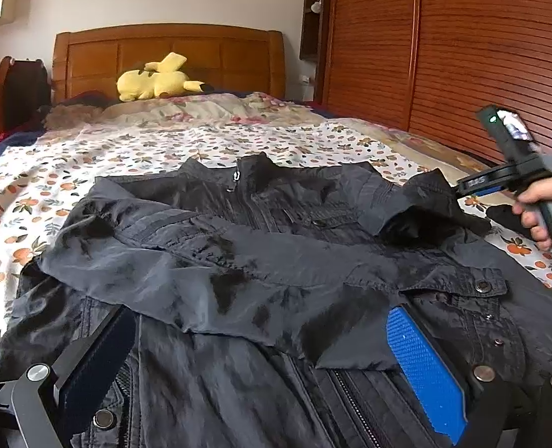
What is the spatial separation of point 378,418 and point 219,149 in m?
0.726

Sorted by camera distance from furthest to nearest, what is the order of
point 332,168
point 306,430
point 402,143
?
point 402,143
point 332,168
point 306,430

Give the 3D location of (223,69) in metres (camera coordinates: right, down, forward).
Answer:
(-0.321, -0.967, 1.745)

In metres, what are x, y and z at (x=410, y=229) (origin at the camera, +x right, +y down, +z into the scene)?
(0.167, 0.007, 0.359)

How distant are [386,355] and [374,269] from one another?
0.106 metres

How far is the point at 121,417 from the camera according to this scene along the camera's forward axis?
144mm

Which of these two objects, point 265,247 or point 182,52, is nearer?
point 265,247

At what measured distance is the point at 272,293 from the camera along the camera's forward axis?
10.09 inches

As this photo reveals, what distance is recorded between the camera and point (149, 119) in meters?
1.262

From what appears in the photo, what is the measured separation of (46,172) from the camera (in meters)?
0.506

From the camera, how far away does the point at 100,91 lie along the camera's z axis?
140.3cm

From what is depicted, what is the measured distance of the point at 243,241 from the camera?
1.155 ft

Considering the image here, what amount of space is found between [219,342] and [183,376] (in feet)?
0.126

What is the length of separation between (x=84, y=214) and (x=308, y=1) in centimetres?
221.2

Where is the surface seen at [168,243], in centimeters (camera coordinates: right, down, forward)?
(-11.4, 2.1, 31.7)

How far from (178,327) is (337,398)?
0.419 feet

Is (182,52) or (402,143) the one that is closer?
(402,143)

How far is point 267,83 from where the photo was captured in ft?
6.206

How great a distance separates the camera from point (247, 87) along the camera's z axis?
183.9cm

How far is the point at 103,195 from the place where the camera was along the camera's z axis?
41.3cm

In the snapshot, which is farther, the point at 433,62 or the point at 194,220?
the point at 433,62

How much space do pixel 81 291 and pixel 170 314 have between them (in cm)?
9.4

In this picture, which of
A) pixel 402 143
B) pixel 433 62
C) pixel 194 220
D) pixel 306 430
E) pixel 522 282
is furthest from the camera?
pixel 433 62
